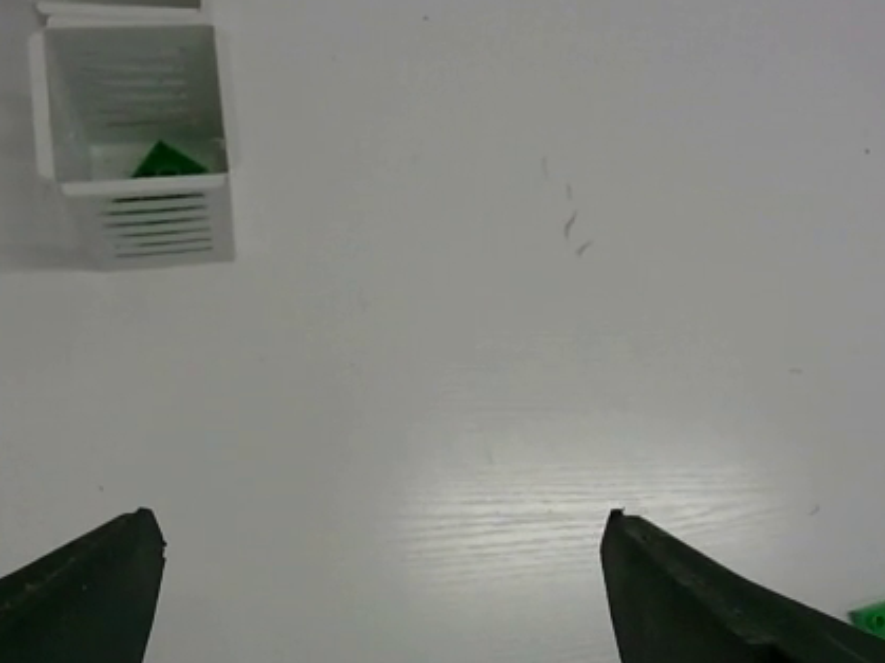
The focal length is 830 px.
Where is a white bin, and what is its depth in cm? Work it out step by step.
Position in the image: (119, 91)
Opposite edges: (121, 27), (141, 264)
Apparent size = √((141 − 121)² + (264 − 27)²) = 238 px
Actual size ≈ 11.5 cm
Depth = focal length × actual size / apparent size = 830 × 11.5 / 238 = 40.1 cm
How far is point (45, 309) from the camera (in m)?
0.443
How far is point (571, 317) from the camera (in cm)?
49.8
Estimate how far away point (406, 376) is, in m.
0.473
